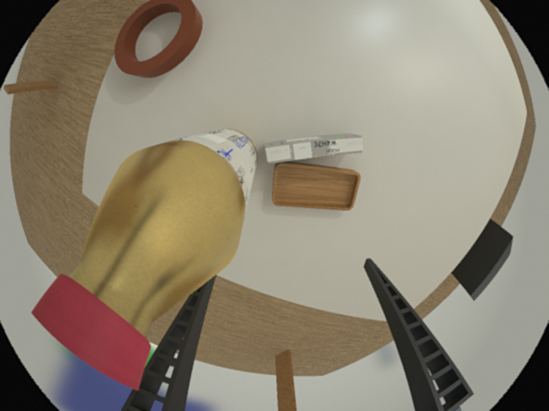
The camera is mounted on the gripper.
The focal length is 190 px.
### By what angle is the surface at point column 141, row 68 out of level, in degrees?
0

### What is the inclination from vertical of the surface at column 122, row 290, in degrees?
0

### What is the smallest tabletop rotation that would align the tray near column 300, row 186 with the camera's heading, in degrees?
80

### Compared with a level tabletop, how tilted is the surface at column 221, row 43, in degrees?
0

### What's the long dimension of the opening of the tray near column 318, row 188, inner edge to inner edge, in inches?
3.6

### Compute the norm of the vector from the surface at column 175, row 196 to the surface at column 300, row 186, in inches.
6.7

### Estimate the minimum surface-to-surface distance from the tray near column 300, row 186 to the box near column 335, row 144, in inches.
0.2

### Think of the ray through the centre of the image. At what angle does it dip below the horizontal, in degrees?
64

